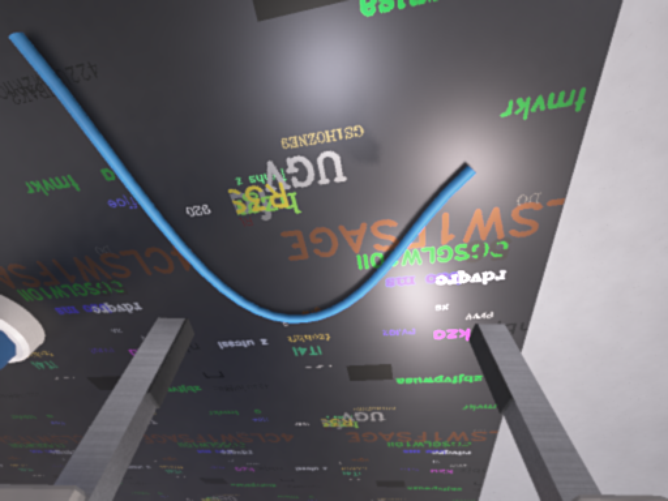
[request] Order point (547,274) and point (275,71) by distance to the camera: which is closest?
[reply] point (275,71)
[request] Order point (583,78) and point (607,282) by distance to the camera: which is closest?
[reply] point (583,78)
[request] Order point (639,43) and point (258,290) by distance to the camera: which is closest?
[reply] point (258,290)
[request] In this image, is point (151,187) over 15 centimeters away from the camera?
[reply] yes
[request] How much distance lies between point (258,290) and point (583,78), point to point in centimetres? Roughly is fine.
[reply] 24 centimeters
